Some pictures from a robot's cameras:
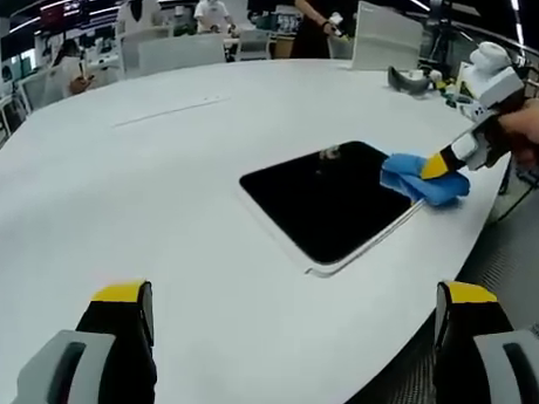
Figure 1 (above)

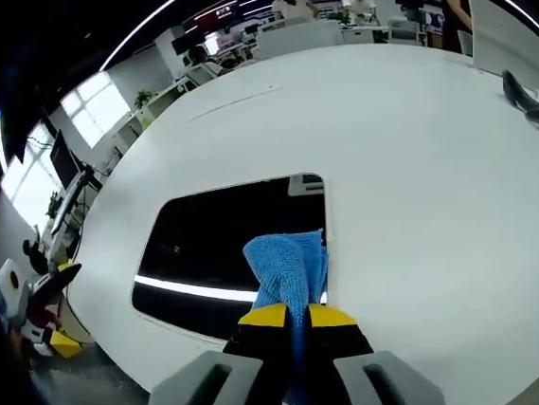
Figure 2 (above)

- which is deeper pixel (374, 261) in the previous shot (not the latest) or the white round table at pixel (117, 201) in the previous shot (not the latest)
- the white round table at pixel (117, 201) in the previous shot (not the latest)
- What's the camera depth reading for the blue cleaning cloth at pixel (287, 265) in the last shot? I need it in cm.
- 11.1 cm
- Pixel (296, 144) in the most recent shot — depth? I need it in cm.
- 24.9 cm
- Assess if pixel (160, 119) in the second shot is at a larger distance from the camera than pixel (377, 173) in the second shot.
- yep
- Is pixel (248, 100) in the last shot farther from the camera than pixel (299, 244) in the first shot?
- yep
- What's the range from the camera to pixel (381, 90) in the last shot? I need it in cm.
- 28.8 cm
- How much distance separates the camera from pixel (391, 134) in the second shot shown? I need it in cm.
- 20.7 cm
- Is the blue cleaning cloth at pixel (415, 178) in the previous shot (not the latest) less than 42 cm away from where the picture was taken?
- yep
